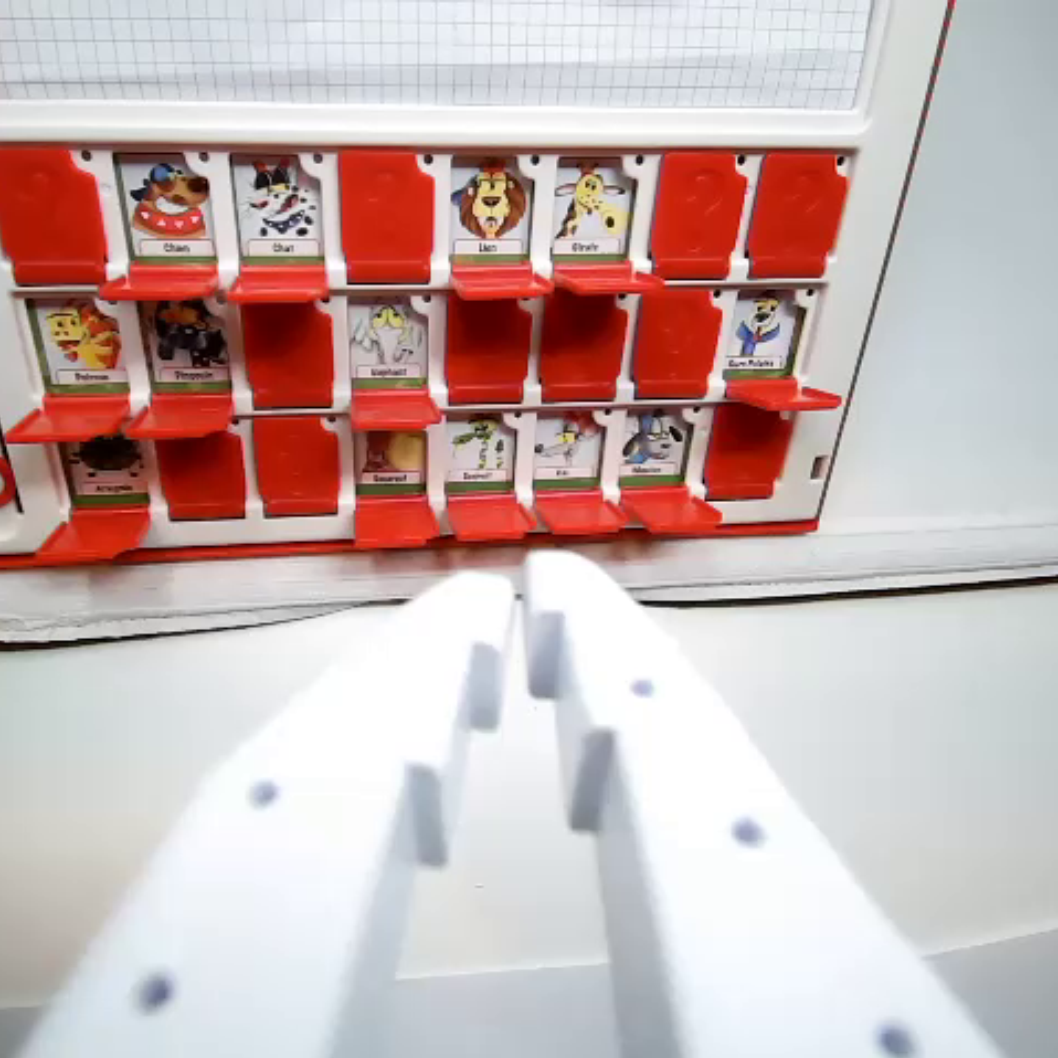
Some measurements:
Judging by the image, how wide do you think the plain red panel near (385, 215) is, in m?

0.028 m

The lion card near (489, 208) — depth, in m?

0.235 m

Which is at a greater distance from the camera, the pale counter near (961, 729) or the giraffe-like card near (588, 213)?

the pale counter

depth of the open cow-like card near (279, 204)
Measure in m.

0.229 m

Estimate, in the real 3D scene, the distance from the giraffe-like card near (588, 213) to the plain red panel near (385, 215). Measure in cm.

6.4 cm

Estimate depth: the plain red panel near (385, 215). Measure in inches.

9.0 in

